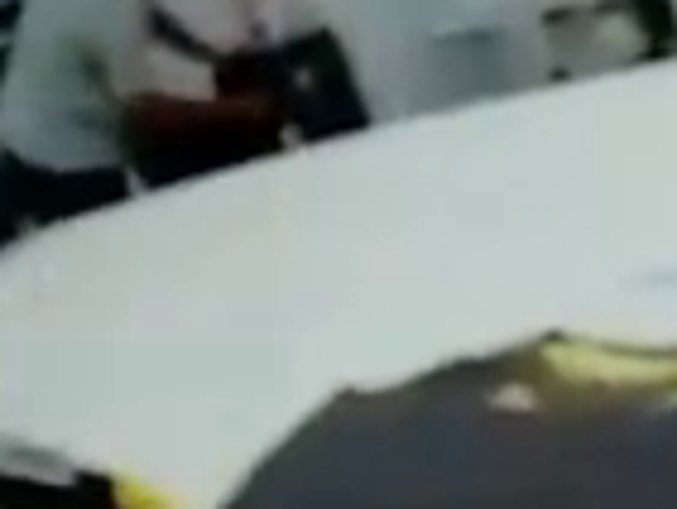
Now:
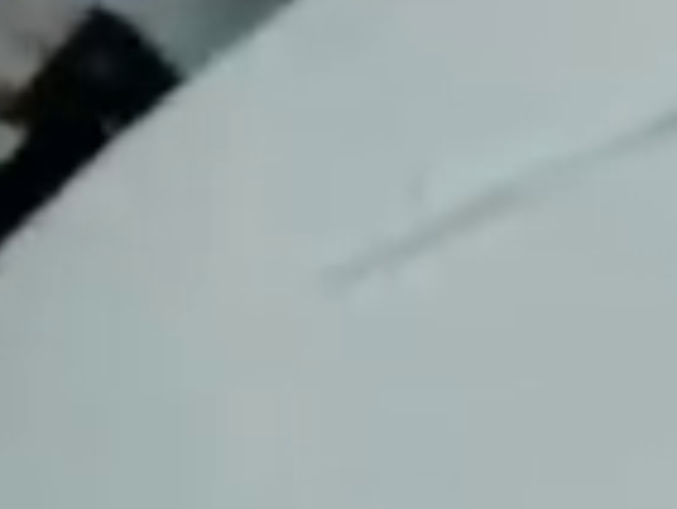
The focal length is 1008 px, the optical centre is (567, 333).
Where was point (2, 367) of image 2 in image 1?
[206, 262]
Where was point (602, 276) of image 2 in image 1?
out of view
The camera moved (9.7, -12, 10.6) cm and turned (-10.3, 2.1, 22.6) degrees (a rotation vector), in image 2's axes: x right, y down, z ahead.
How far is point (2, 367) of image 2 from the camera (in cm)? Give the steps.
Same point in image 1: (206, 262)
Lens distortion: too large to triangulate
Depth ≈ 84.0 cm
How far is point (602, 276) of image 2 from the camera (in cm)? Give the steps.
Same point in image 1: out of view, so can't triangulate
Depth ≈ 31.2 cm
